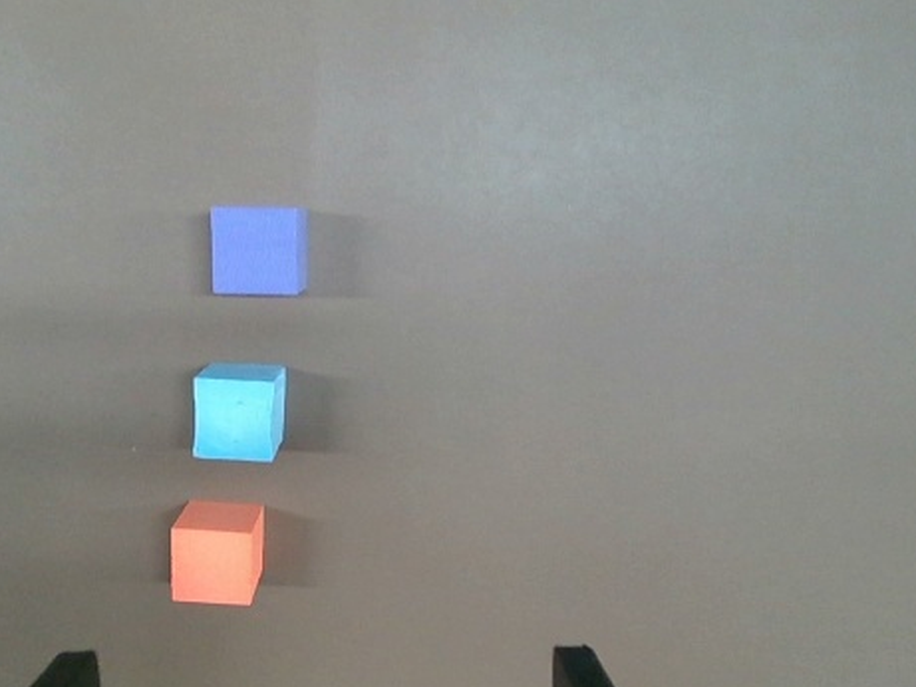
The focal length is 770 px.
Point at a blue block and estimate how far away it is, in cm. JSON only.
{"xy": [257, 241], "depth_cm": 52.6}
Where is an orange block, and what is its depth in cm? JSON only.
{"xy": [217, 537], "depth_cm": 58.4}
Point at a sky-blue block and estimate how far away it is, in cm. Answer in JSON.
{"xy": [239, 398], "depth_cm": 55.6}
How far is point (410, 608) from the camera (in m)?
0.655
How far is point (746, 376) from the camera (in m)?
0.598
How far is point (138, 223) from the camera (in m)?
0.587
